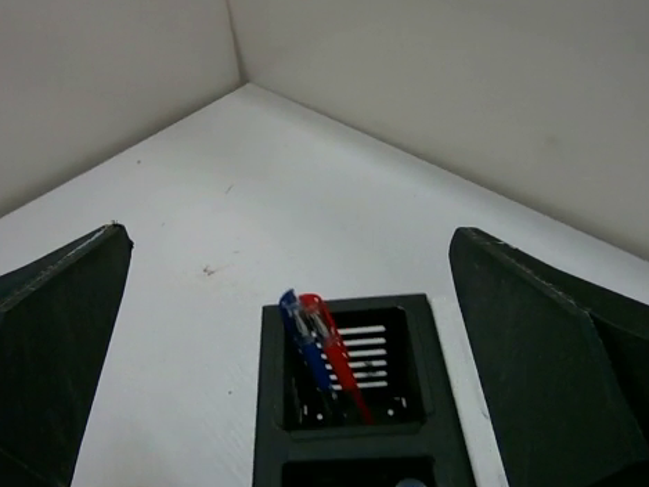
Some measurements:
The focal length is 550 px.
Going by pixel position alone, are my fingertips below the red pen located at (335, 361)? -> No.
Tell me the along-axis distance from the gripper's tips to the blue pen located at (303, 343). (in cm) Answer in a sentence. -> In the gripper's forward direction, the gap from the tips to the blue pen located at (303, 343) measures 5.4cm.
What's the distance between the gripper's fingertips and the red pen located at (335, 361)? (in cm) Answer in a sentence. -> From the end effector fingertips to the red pen located at (335, 361) it is 21.6cm.
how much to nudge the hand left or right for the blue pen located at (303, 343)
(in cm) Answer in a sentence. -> The arm's lateral step to align the jaws with the blue pen located at (303, 343) is 1.0cm to the right.
